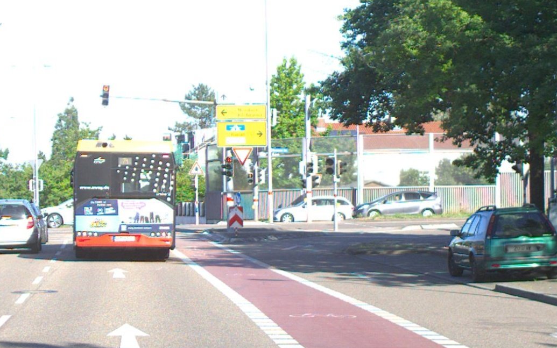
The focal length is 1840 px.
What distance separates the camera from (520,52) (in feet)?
128

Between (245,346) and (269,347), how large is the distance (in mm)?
260

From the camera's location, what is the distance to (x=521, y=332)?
22194mm

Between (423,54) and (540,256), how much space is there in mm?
6259

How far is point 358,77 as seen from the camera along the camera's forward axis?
57167 millimetres

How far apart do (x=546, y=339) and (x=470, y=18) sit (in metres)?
19.2

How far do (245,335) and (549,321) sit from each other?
539cm

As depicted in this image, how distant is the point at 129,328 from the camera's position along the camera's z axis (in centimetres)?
2204

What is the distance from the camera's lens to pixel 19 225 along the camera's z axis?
174 feet

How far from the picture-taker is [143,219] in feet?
149

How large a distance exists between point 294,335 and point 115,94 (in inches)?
2094

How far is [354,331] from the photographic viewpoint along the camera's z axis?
2174 cm

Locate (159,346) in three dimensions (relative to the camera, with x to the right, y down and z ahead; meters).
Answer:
(-1.26, 1.82, 19.52)

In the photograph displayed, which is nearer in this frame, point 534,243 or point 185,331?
point 185,331

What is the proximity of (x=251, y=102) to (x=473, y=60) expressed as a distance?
32.5 meters

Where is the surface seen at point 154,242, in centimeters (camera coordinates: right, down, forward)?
(-305, 169, 4541)

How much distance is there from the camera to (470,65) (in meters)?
38.8

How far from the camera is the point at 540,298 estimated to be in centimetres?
3034

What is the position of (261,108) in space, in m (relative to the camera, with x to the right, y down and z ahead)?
(-0.67, -2.61, 73.83)
